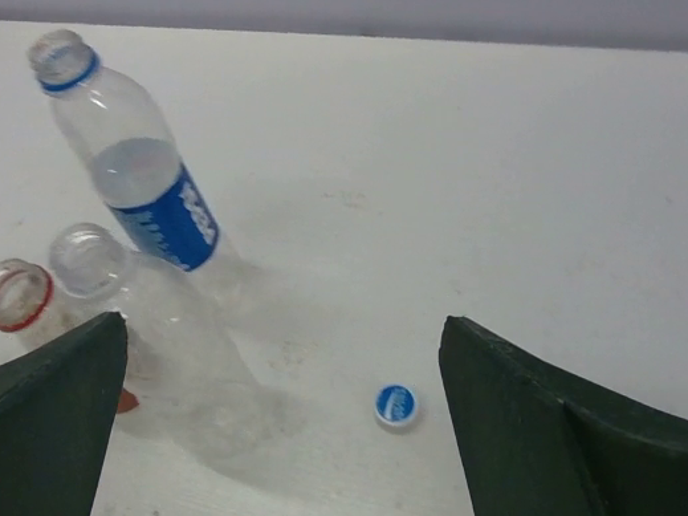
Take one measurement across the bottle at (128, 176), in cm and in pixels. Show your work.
Physical span ≈ 5.0 cm
Endpoints: (100, 194), (175, 148)
Span in the image = √((175 - 100)² + (194 - 148)²) = 88 px
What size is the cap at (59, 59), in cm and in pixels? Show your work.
Physical span ≈ 2.9 cm
Endpoints: (34, 72), (88, 46)
Span in the image = √((88 - 34)² + (72 - 46)²) = 60 px
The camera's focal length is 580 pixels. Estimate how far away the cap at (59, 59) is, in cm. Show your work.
Depth = focal length × physical span / span in the image = 580 × 2.9 / 60 = 28.0 cm
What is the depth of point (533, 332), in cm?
38.9
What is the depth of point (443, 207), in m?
0.46
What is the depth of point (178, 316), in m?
0.26
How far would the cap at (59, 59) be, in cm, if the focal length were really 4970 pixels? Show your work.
Depth = focal length × physical span / span in the image = 4970 × 2.9 / 60 = 240.2 cm
